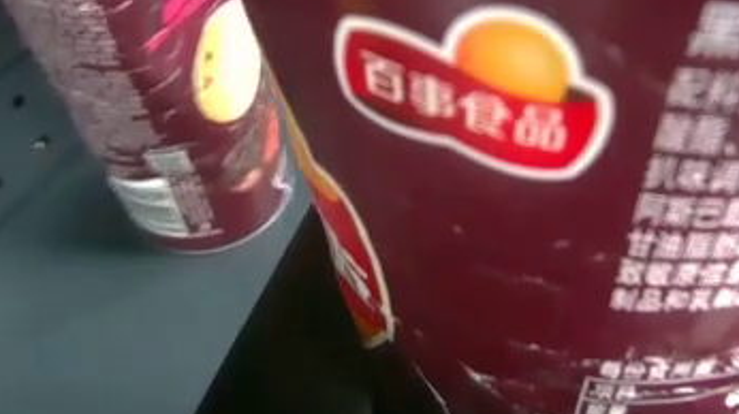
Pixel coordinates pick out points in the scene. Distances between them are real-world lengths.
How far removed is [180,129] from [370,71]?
19.5 centimetres

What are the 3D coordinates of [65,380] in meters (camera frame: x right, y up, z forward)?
(-0.102, -0.058, 0.259)

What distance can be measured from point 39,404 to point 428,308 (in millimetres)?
230

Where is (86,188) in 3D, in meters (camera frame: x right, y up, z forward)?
(-0.116, 0.008, 0.310)

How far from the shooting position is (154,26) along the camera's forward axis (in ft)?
0.655

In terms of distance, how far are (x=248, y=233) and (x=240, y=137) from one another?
0.050 meters

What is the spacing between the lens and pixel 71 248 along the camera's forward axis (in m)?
0.293

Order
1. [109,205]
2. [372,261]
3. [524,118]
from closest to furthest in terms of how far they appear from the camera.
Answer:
[524,118] → [372,261] → [109,205]

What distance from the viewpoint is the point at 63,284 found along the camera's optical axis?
0.932ft

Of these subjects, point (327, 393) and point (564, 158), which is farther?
point (327, 393)

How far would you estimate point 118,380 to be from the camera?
0.257 meters

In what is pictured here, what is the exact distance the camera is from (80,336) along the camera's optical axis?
270mm

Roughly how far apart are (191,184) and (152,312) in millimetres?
53

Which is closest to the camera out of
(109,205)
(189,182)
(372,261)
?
(372,261)

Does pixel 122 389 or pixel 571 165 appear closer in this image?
pixel 571 165

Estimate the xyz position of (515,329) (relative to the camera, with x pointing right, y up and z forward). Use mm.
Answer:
(13, -10, 59)

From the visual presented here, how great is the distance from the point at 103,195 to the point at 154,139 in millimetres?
85

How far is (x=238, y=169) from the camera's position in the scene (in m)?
0.258

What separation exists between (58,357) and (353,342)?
213mm

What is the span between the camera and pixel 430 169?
50mm

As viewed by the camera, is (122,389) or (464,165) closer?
(464,165)

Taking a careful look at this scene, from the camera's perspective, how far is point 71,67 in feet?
0.689

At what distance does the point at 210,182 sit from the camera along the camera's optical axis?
25.6 centimetres
